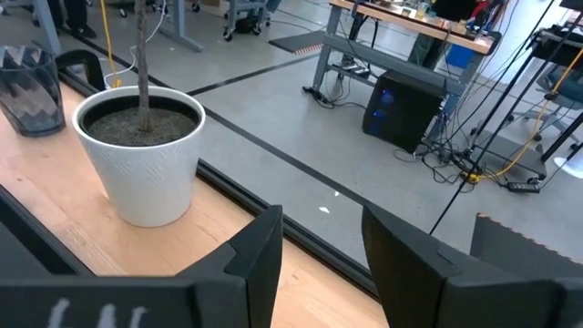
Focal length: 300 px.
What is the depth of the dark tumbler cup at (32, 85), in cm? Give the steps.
Real size ≈ 13.0 cm
Edge pixels: (32, 47), (32, 136)
Size in pixels = 136 - 47 = 89 px
Depth = focal length * real size / size in pixels = 300 * 13.0 / 89 = 43.8 cm
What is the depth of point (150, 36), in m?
3.129
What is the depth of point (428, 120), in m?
2.090
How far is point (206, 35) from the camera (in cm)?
345.4
